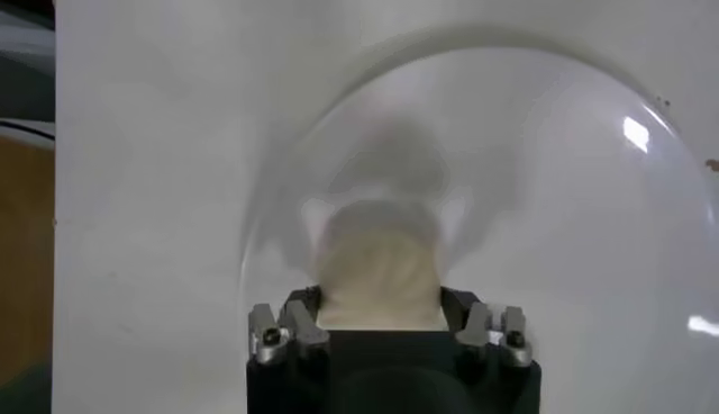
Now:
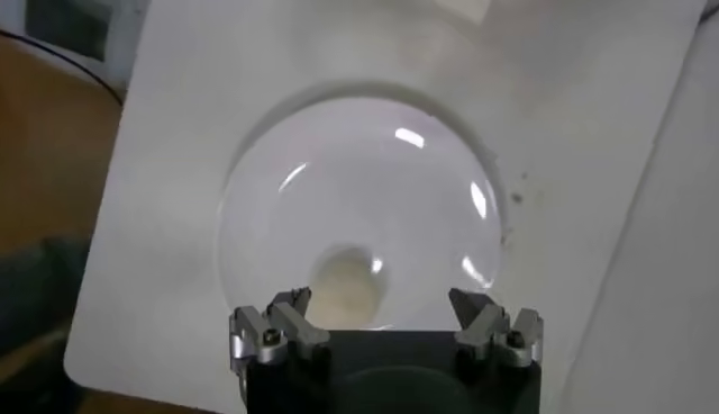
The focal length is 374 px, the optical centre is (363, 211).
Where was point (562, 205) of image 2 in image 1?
out of view
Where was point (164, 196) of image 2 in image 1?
[148, 285]
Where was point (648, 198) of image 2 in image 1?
out of view
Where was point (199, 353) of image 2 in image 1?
out of view
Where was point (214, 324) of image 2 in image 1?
out of view
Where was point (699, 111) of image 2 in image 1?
out of view
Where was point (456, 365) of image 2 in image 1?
on the gripper
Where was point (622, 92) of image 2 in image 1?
out of view
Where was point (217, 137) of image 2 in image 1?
[208, 164]
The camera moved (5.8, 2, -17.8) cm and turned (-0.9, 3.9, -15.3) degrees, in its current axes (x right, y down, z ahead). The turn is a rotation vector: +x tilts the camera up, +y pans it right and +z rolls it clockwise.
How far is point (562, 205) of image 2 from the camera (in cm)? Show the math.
Match in image 1: out of view, so can't triangulate
Depth by eye ~ 45.7 cm
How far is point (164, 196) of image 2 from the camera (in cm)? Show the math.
Match in image 1: (148, 285)
Lens distortion: small
Corrected for the turn = (148, 285) rotated by (0.9, -3.9, 15.3) degrees = (101, 217)
Parallax in x = 101 - 164 = -63 px
Pixels from centre = 101 - 363 = -262 px
Depth = (focal length * move right - pixels from centre * move ahead) / parallax = (374 * 5.8 - (-262) * (-17.8)) / (-63) = (2169.2 - 4663.6) / (-63) = -2494.4 / (-63) = 39.6 cm
